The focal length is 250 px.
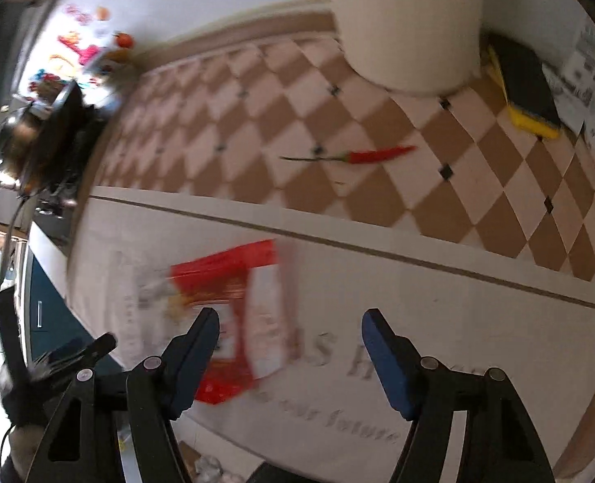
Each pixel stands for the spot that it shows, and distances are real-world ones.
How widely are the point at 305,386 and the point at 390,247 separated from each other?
0.135 m

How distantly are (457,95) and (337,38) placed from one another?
17.0cm

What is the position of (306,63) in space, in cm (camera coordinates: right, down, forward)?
(1.2, -21.7, 25.6)

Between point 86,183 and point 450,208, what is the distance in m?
0.568

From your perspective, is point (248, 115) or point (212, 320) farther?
point (248, 115)

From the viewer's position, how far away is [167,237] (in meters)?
0.268

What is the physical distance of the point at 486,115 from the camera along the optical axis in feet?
0.587

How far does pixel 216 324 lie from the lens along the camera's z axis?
10.3 centimetres

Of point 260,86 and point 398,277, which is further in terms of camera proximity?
point 260,86

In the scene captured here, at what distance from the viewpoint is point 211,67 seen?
0.316 meters

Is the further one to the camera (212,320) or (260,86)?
(260,86)

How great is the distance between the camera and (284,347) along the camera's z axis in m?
0.200

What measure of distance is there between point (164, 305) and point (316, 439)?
20.7 cm

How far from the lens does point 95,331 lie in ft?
0.960

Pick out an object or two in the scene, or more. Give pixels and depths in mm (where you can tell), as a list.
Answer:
- red chili pepper [374,156]: 210 mm
- checkered cloth [415,182]: 195 mm
- wide white cylinder [406,30]

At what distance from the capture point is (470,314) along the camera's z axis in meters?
0.161

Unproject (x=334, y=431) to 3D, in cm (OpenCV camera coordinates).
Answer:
(3.3, 16.2, 17.2)

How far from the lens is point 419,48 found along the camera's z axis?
14.9 centimetres
